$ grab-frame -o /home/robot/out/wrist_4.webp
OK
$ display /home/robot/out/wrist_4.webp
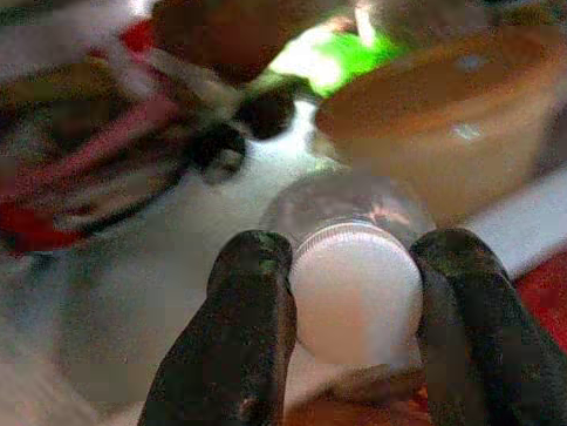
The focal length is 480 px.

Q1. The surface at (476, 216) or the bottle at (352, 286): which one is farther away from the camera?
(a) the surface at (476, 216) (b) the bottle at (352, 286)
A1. (a) the surface at (476, 216)

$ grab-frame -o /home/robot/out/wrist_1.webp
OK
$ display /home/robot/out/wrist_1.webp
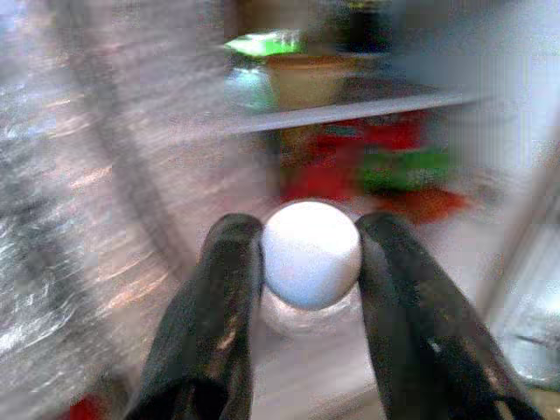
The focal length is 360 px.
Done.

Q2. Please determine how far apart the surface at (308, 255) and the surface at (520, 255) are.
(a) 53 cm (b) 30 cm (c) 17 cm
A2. (a) 53 cm

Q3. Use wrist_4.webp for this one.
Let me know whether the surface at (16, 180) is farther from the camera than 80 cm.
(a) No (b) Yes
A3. (a) No

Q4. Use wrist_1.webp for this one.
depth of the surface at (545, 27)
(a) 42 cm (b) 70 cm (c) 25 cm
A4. (a) 42 cm

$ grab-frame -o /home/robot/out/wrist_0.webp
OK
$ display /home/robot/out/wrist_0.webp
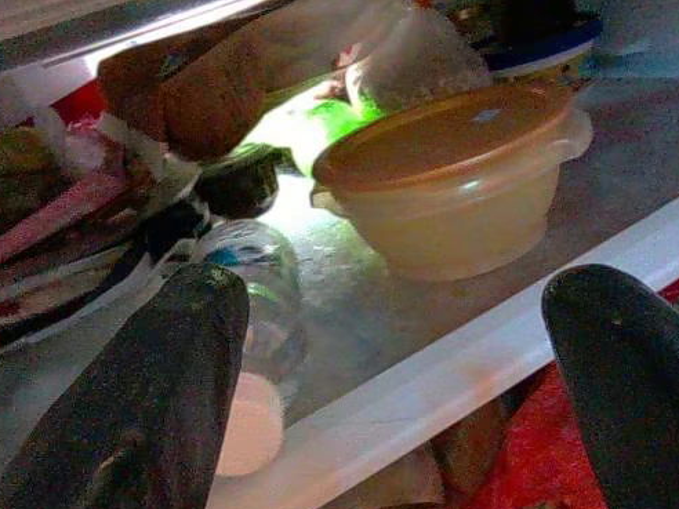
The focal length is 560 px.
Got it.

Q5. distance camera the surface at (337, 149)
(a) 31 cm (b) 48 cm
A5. (a) 31 cm

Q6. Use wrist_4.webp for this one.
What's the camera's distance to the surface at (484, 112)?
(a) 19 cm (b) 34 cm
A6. (a) 19 cm

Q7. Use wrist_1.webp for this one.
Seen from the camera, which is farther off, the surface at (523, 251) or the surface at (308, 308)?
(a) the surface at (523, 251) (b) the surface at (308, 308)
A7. (a) the surface at (523, 251)

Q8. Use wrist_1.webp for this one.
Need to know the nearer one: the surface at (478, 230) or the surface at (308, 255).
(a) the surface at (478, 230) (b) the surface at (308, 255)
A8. (b) the surface at (308, 255)

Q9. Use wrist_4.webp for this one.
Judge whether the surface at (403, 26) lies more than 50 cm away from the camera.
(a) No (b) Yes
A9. (a) No

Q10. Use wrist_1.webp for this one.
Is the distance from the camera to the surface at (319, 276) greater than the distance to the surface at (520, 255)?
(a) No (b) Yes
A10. (a) No

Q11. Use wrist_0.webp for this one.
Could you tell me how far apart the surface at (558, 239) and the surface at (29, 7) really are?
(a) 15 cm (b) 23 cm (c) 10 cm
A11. (b) 23 cm

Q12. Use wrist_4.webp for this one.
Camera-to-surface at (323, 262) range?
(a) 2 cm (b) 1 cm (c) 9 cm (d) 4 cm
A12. (c) 9 cm

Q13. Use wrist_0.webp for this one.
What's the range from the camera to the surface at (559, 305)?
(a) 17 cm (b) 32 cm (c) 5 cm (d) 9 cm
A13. (d) 9 cm

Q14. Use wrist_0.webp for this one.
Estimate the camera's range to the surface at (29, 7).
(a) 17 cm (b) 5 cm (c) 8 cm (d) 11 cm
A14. (d) 11 cm

